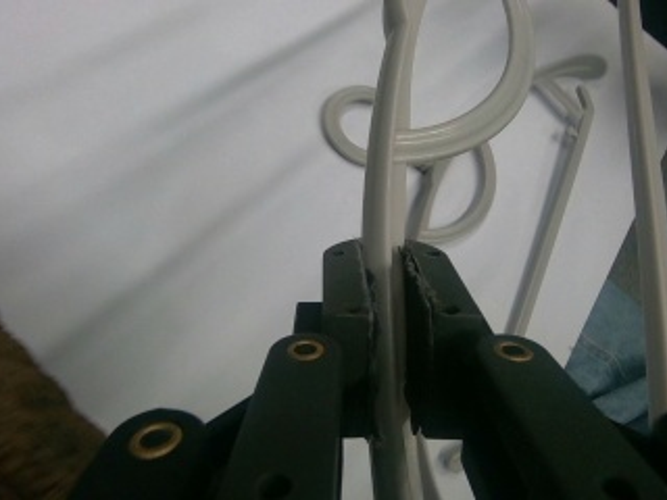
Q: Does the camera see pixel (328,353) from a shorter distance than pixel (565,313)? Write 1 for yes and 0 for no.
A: 1
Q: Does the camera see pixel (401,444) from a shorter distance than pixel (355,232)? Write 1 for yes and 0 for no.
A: 1
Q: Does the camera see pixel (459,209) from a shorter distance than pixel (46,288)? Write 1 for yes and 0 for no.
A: 0
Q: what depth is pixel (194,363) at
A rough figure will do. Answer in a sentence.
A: The camera depth at pixel (194,363) is 23 cm.
